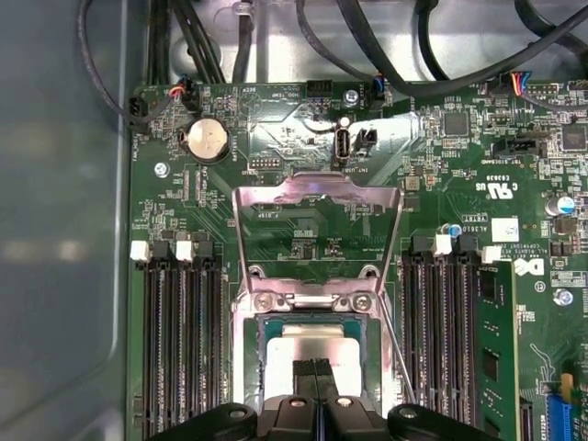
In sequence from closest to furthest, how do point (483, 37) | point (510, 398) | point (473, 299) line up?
1. point (510, 398)
2. point (473, 299)
3. point (483, 37)

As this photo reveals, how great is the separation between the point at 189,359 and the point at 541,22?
0.751 feet

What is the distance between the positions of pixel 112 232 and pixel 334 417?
12.9cm

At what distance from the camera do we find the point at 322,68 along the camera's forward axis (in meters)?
0.197

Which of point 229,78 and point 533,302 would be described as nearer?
point 533,302

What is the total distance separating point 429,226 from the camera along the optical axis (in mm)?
177

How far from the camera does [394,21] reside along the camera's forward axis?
0.647 ft

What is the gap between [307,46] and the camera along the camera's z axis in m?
0.198

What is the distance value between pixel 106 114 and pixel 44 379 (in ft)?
0.364

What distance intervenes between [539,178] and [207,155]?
6.41 inches

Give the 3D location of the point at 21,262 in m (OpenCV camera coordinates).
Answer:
(-0.085, 0.012, 0.113)

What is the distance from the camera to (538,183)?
17.7 centimetres

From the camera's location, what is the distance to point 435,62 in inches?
7.25

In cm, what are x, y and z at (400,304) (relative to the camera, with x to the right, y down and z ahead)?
(5.1, 3.8, 17.3)

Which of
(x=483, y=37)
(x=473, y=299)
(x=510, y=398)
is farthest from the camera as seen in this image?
(x=483, y=37)

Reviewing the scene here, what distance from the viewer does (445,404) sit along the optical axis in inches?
6.66

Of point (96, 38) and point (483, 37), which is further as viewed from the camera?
point (483, 37)

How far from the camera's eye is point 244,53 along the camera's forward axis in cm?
19.9

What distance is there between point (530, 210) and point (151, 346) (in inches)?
7.70

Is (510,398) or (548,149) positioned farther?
(548,149)

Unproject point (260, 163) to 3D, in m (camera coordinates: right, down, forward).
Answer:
(-0.016, -0.030, 0.181)

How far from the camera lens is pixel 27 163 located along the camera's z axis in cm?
11.5

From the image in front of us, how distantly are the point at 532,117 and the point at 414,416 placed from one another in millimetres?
159
